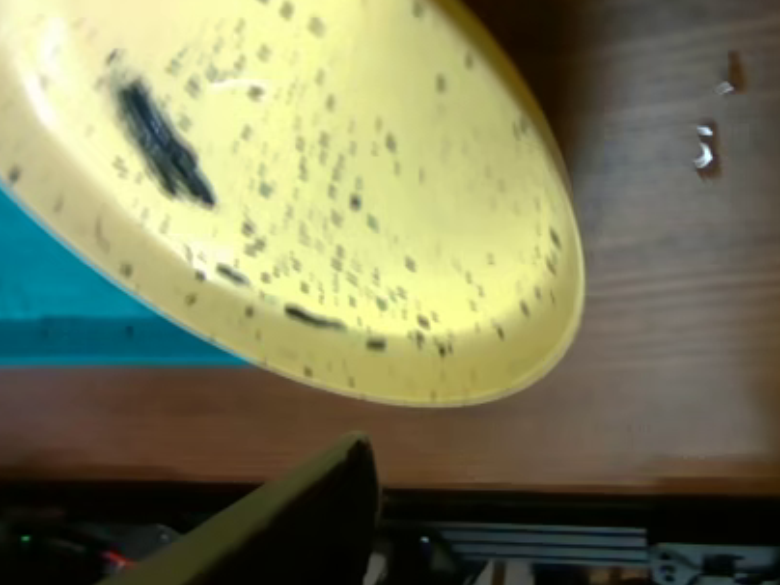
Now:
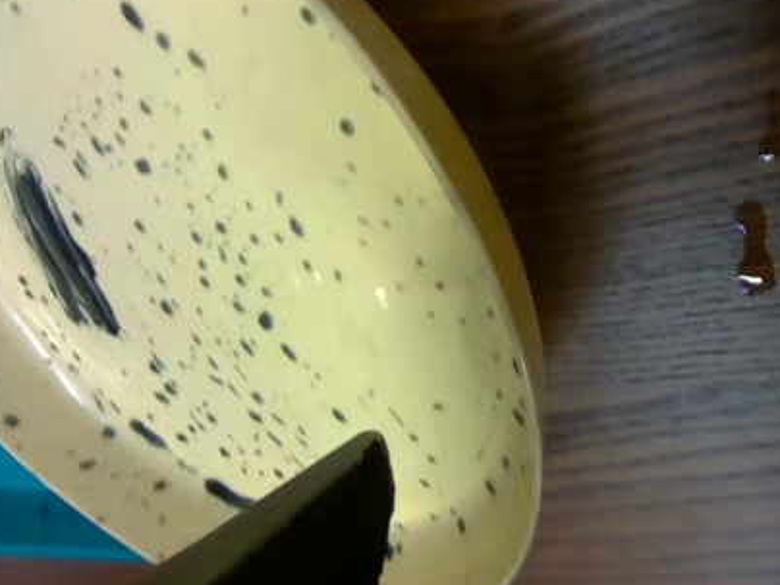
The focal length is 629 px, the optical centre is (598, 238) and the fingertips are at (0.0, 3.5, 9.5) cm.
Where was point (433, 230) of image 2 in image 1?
[500, 149]
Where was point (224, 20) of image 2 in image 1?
[345, 3]
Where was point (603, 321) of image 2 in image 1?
[597, 196]
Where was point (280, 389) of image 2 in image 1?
[361, 247]
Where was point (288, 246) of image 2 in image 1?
[381, 155]
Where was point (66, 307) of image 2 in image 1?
[160, 186]
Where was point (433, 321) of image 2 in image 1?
[494, 204]
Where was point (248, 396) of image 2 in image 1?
[330, 252]
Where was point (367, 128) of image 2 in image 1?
[458, 86]
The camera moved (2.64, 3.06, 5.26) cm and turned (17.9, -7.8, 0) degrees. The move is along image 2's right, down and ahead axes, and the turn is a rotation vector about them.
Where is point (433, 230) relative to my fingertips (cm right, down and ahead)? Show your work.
In image 1: (500, 149)
Lens distortion: small
Corrected for the turn = (500, 149) rotated by (-17.9, 7.8, 0) degrees = (587, 347)
Shift in x = 587 − 433 = 154 px
Pixels from centre = 587 − 598 = -11 px
Depth = (focal length × move right − pixels from centre × move ahead) ÷ shift = (629 × 2.64 − (-11) × 5.26) ÷ 154 = (1660.56 − (-57.86)) ÷ 154 = 1718.42 ÷ 154 = 11.2 cm
Right of the camera = (x − centre x) × depth ÷ focal length = (433 − 598) × 11.2 ÷ 629 = -2.9 cm
Down from the camera = (y − centre y) × depth ÷ focal length = (230 − 238) × 11.2 ÷ 629 = -0.1 cm
Offset = (right, down, depth) − fingertips = (-2.9, -0.1, 11.2) − (0.0, 3.5, 9.5) = (-2.9, -3.6, 1.7) cm
Would closing now pinch that exact spot? no
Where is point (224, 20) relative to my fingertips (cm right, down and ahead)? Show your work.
In image 1: (345, 3)
Lens distortion: small
Corrected for the turn = (345, 3) rotated by (-17.9, 7.8, 0) degrees = (452, 215)
Shift in x = 452 − 224 = 228 px
Pixels from centre = 452 − 598 = -146 px
Depth = (focal length × move right − pixels from centre × move ahead) ÷ shift = (629 × 2.64 − (-146) × 5.26) ÷ 228 = (1660.56 − (-767.96)) ÷ 228 = 2428.52 ÷ 228 = 10.7 cm
Right of the camera = (x − centre x) × depth ÷ focal length = (224 − 598) × 10.7 ÷ 629 = -6.4 cm
Down from the camera = (y − centre y) × depth ÷ focal length = (20 − 238) × 10.7 ÷ 629 = -3.7 cm
Offset = (right, down, depth) − fingertips = (-6.4, -3.7, 10.7) − (0.0, 3.5, 9.5) = (-6.4, -7.2, 1.2) cm
Would closing now pinch that exact spot? no
